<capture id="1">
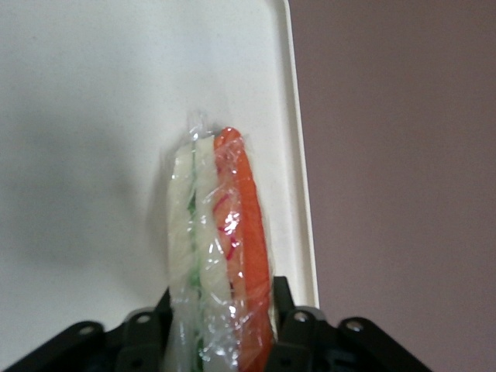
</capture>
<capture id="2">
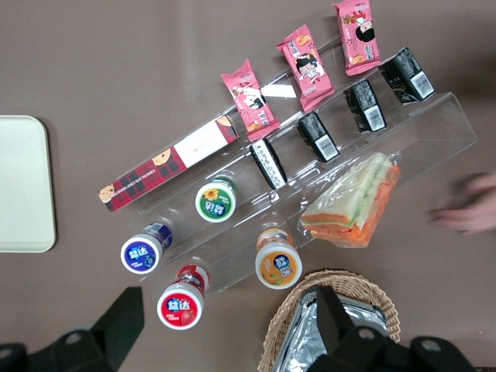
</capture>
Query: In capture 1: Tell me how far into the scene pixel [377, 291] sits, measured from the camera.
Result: 25 centimeters
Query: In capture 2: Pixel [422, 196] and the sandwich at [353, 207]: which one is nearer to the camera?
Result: The sandwich at [353, 207]
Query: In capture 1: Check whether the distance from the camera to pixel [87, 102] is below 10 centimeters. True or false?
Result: False
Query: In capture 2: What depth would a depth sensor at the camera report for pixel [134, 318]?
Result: 13 centimeters
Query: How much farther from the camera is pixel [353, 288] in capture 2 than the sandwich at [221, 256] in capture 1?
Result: 43 centimeters
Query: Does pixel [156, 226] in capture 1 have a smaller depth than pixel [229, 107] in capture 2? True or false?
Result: True
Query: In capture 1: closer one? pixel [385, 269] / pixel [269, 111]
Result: Pixel [269, 111]
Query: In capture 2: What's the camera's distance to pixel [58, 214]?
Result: 59 centimeters
